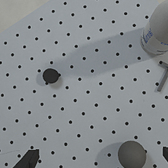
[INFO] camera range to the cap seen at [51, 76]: 34.3 cm
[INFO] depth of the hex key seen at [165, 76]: 32.7 cm
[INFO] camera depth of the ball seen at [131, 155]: 29.6 cm
